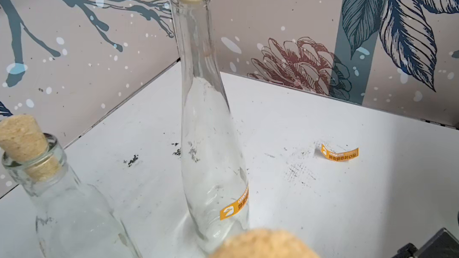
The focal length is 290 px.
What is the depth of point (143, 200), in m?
0.465
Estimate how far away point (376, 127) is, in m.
0.593
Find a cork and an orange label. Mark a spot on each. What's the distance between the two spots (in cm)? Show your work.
Cork: at (18, 134), depth ≈ 15.9 cm
Orange label: at (236, 207), depth ≈ 32.3 cm
Offset in the image plane ≈ 13.4 cm
Depth offset = 32.3 - 15.9 = 16.4 cm
Straight-line distance = sqrt(offset in the image plane^2 + depth offset^2) = sqrt(13.4^2 + 16.4^2) = 21.2 cm
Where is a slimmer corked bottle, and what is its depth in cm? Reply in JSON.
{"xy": [88, 249], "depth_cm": 20.8}
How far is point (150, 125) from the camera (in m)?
0.601
